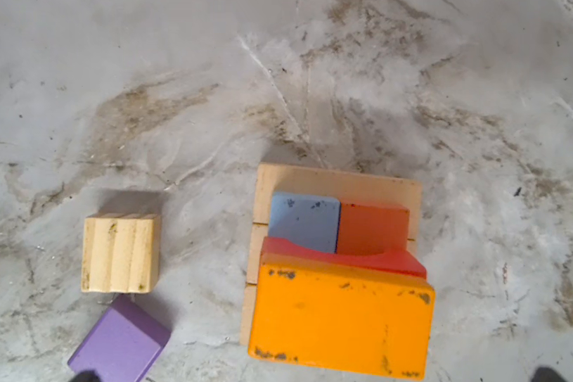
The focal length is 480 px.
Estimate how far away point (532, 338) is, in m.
0.233
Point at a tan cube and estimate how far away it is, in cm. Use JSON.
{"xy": [118, 238], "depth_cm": 20.5}
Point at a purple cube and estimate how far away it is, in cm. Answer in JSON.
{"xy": [127, 338], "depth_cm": 20.4}
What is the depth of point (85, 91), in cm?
21.9
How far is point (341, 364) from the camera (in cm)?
14.9
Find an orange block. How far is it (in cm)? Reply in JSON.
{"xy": [334, 317], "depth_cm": 14.9}
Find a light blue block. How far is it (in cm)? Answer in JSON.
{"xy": [306, 218], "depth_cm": 19.6}
